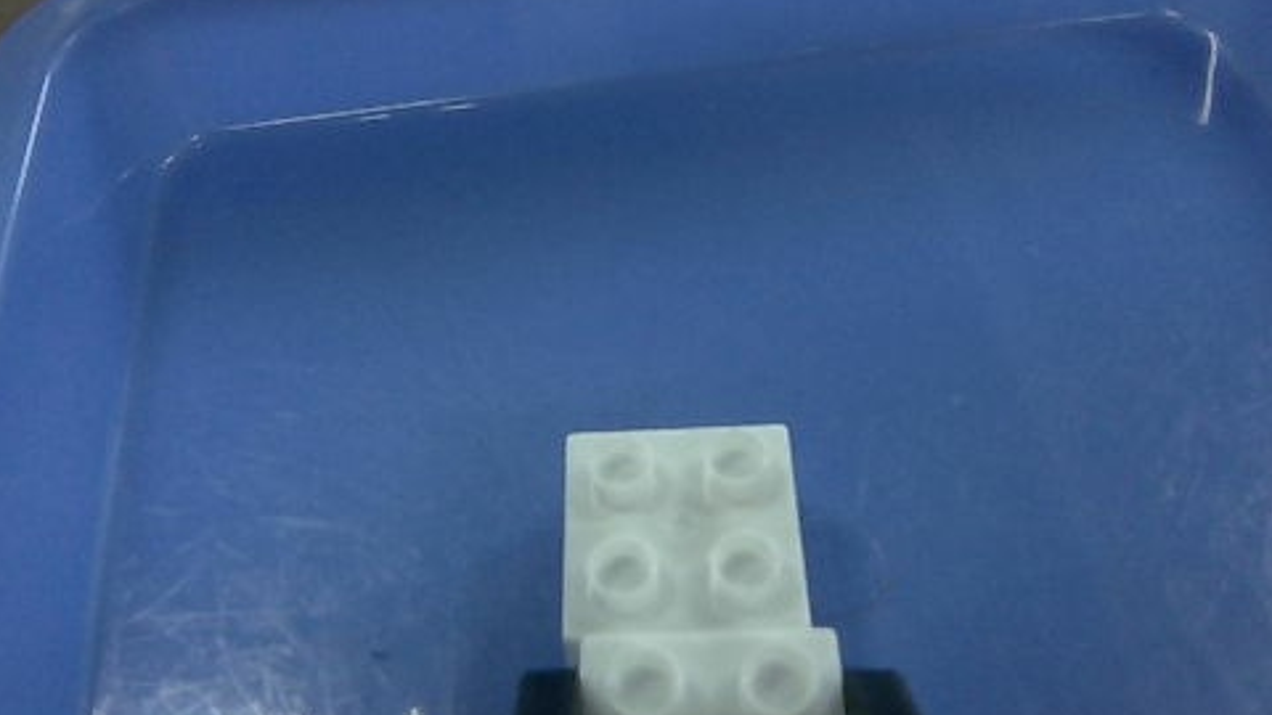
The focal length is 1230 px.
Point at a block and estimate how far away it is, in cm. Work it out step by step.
Location: (682, 541)
Endpoints: (566, 548), (795, 521)
Size in the image = √((795 - 566)² + (548 - 521)²) = 231 px
True size ≈ 3.2 cm
Distance = focal length · true size / size in the image = 1230 · 3.2 / 231 = 17.0 cm
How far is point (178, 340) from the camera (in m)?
0.22
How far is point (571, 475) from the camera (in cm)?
17.9
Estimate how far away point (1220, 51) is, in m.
0.25
